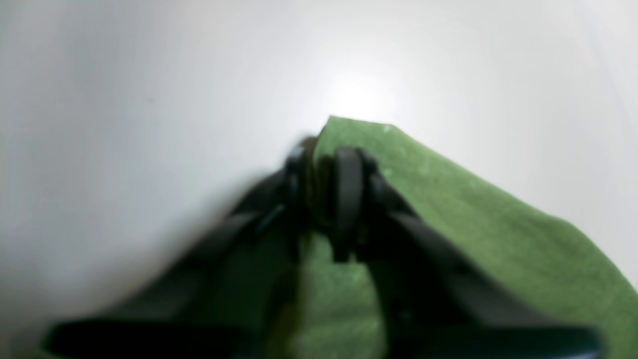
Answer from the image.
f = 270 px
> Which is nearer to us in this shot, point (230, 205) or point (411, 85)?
point (230, 205)
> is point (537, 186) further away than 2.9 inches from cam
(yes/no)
yes
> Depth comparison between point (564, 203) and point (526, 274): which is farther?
point (564, 203)
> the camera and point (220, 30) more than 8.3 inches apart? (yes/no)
no
